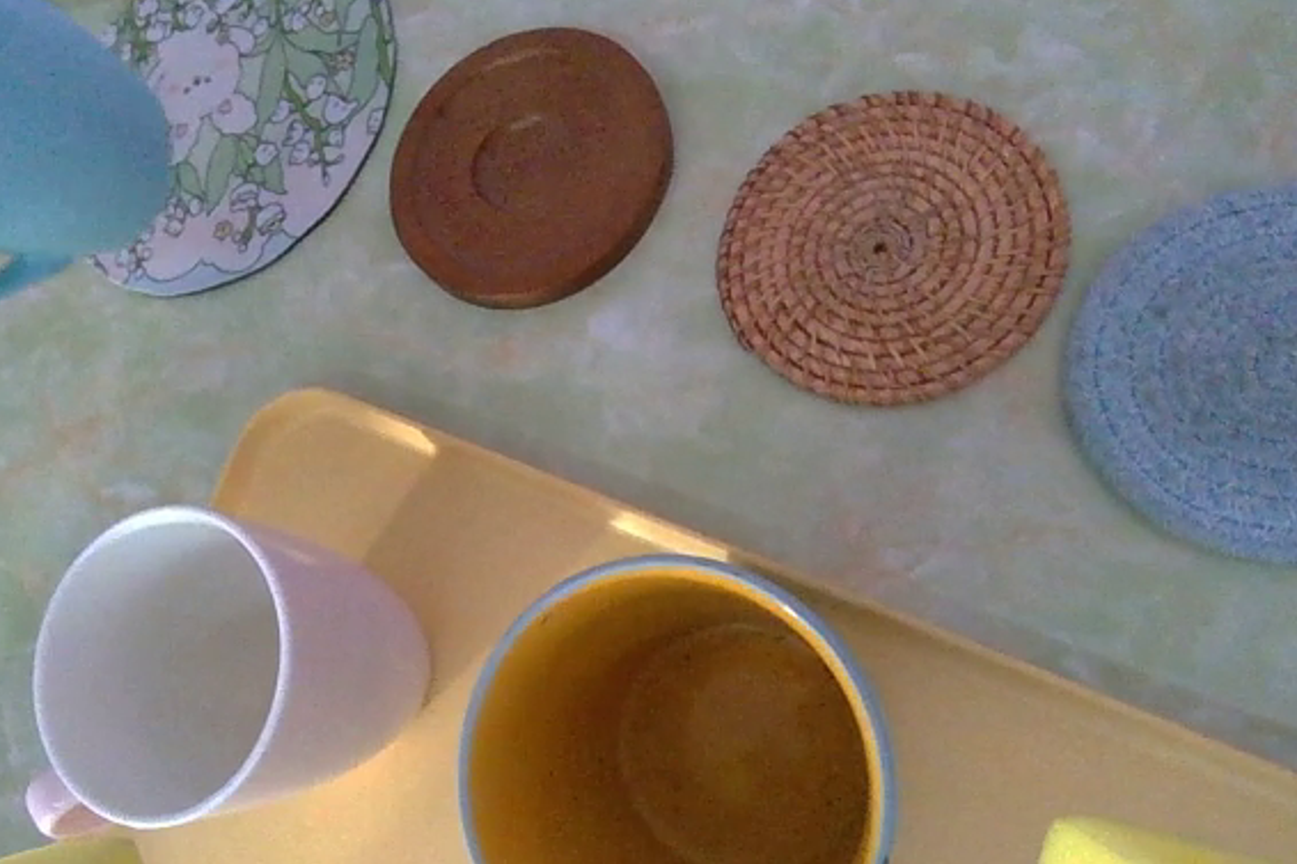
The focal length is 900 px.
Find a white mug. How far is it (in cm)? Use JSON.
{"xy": [179, 670], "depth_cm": 27.2}
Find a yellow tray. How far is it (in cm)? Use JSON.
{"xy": [319, 464], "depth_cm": 34.2}
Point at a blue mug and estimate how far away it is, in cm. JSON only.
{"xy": [672, 784], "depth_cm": 27.1}
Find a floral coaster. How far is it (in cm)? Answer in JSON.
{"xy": [260, 108], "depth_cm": 38.7}
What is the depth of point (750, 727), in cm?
26.8
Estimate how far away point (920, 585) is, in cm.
27.0
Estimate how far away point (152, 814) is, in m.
0.222
